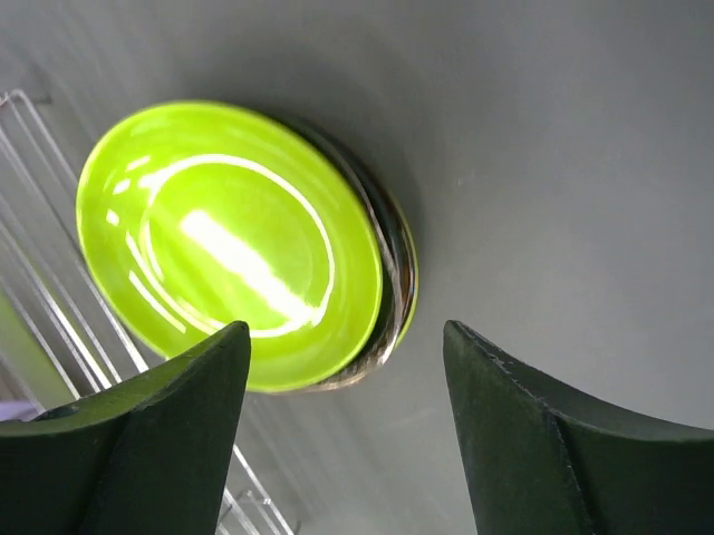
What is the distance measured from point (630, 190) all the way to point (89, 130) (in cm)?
29.1

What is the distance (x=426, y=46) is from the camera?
0.182 metres

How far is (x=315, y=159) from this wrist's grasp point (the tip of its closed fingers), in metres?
0.069

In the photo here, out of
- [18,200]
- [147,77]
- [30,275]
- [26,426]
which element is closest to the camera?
[26,426]

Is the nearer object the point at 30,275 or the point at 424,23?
the point at 424,23

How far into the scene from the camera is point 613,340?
0.207m

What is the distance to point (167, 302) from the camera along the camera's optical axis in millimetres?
236

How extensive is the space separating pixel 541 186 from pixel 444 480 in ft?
0.651

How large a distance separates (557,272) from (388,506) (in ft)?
0.702

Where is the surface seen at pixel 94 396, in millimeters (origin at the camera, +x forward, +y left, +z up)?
(86, 52, -25)

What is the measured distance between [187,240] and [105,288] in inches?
2.03

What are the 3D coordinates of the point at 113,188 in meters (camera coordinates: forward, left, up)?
(0.205, 0.115, 0.039)

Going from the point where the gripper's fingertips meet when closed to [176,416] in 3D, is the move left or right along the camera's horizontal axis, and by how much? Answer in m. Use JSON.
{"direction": "left", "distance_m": 0.032}

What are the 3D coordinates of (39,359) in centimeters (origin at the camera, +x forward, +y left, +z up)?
(39.1, 28.7, -8.0)

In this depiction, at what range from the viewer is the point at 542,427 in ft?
0.238

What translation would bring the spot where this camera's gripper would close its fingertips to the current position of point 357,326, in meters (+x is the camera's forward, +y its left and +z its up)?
(0.057, -0.004, -0.006)

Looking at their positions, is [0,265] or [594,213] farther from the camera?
[0,265]

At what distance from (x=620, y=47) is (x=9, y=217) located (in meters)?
0.394

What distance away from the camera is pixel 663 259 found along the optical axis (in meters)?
0.185

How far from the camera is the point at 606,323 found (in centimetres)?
20.5

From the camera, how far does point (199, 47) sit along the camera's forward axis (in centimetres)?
21.6

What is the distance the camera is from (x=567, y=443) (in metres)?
0.064

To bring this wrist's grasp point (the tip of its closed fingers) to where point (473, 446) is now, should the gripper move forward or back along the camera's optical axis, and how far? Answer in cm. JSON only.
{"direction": "back", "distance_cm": 3.6}

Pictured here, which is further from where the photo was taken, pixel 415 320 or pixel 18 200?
pixel 18 200

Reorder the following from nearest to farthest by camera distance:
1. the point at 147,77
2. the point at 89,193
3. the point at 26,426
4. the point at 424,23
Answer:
the point at 26,426 < the point at 424,23 < the point at 89,193 < the point at 147,77

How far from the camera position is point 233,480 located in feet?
1.178

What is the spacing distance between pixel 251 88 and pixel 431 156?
9.6 centimetres
